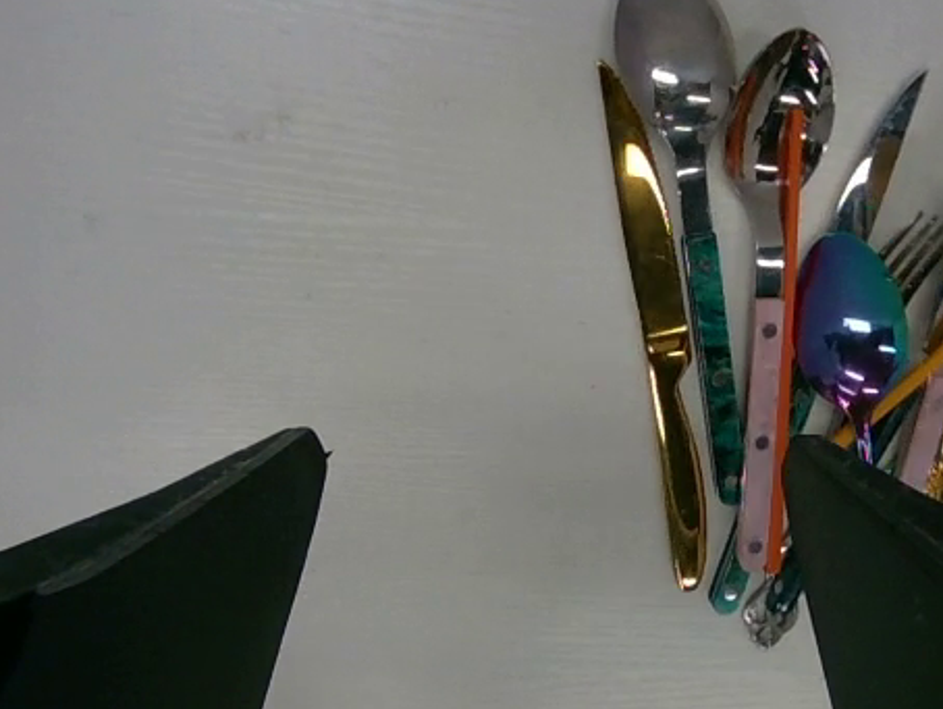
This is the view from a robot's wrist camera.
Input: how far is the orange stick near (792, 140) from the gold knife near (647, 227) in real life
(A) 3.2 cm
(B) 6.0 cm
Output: (B)
